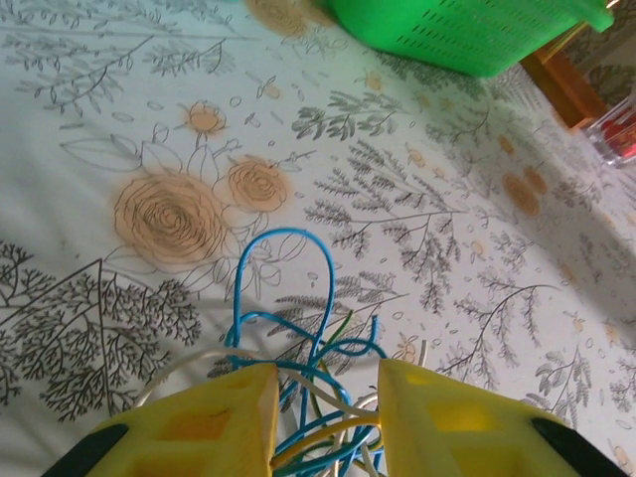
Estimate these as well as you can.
### Want the floral table cloth at (173, 129) farther from the image centre? Push it from which side, right or left?
right

### If the floral table cloth at (173, 129) were pushed sideways toward the image's nearest edge, would it go right or left?
left

